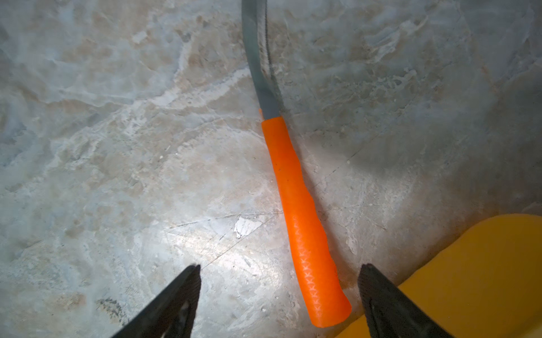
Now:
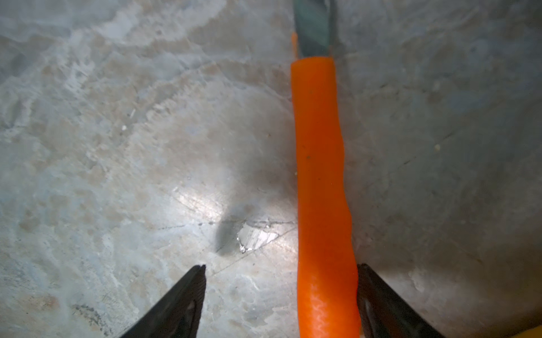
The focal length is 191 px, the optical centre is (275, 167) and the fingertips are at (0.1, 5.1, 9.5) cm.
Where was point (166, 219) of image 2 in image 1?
[185, 218]
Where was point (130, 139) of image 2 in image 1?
[164, 164]
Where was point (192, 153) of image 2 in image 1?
[206, 171]
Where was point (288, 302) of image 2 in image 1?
[270, 273]
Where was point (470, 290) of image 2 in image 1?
[384, 250]
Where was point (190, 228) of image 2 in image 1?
[202, 223]
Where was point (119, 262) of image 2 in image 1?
[144, 256]
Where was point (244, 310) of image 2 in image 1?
[239, 285]
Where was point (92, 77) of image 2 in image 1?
[143, 127]
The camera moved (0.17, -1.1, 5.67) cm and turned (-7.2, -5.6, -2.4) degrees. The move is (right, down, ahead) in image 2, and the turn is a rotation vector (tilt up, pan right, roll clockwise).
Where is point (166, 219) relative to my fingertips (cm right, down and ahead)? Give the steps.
In image 1: (185, 218)
Lens distortion: small
Corrected for the turn = (185, 218) rotated by (7.2, 5.6, 2.4) degrees = (207, 188)
Disparity in x = 207 - 166 = 41 px
Pixels from centre = 207 - 275 = -68 px
Depth = (focal length * move right - pixels from centre * move ahead) / disparity = (191 * 0.17 - (-68) * 5.67) / 41 = (32.47 - (-385.56)) / 41 = 418.03 / 41 = 10.2 cm
Right of the camera ≈ -5.9 cm
Down from the camera ≈ 2.6 cm
Offset = (right, down, depth) - fingertips = (-5.9, 2.6, 10.2) - (0.1, 5.1, 9.5) = (-6.0, -2.5, 0.7) cm
Would closing now pinch that exact spot? no
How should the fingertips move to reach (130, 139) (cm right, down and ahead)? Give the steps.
In image 1: (164, 164)
Lens distortion: small
Corrected for the turn = (164, 164) rotated by (7.2, 5.6, 2.4) degrees = (187, 136)
Disparity in x = 187 - 130 = 57 px
Pixels from centre = 187 - 275 = -88 px
Depth = (focal length * move right - pixels from centre * move ahead) / disparity = (191 * 0.17 - (-88) * 5.67) / 57 = (32.47 - (-498.96)) / 57 = 531.43 / 57 = 9.3 cm
Right of the camera = (x - centre x) * depth / focal length = (130 - 275) * 9.3 / 191 = -7.1 cm
Down from the camera = (y - centre y) * depth / focal length = (139 - 167) * 9.3 / 191 = -1.4 cm
Offset = (right, down, depth) - fingertips = (-7.1, -1.4, 9.3) - (0.1, 5.1, 9.5) = (-7.2, -6.5, -0.2) cm
Would closing now pinch that exact spot? no
